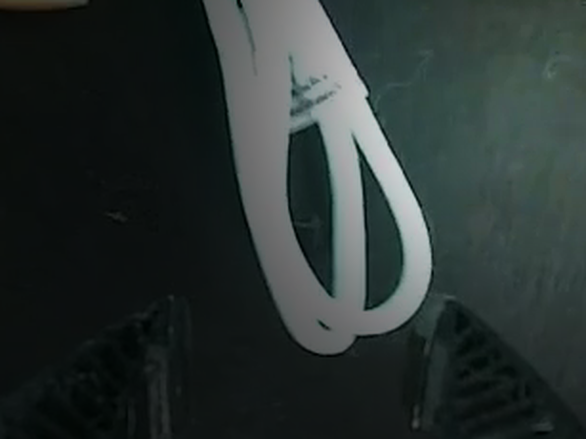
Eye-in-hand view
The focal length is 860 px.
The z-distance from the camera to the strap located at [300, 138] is twenty centimetres.
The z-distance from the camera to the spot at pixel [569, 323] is twenty-three centimetres.
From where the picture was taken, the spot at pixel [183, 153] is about twenty centimetres away.
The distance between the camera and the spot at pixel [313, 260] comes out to twenty-two centimetres.
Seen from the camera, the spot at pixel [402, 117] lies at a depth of twenty centimetres.
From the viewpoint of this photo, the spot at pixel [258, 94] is eighteen centimetres away.
